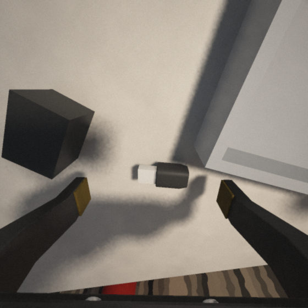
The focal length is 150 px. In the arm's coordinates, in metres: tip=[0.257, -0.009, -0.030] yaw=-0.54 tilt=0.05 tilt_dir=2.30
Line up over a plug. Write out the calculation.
Plug: pixel (164, 175)
Going straight down, the gripper lands at: (154, 182)
Gap right in the picture ≈ 0.008 m
Gap up in the picture ≈ 0.008 m
Picture right, in the arm's axes = (cos(yaw), sin(yaw)) = (cos(-0.54), sin(-0.54)) = (0.858, -0.514)
Picture up, in the arm's axes = (-sin(yaw), cos(yaw)) = (0.514, 0.858)
Move = gap right × picture right + gap up × picture up = 0.008 × (0.858, -0.514) + 0.008 × (0.514, 0.858) = (0.011, 0.003) m
Target = tip + move = (0.257, -0.009) + (0.011, 0.003) = (0.268, -0.006) m
Distance to move = √(0.011² + 0.003²) = 0.011 m
Lined up before moving (within 0.02 m)? 0.011 < 0.02, so yes
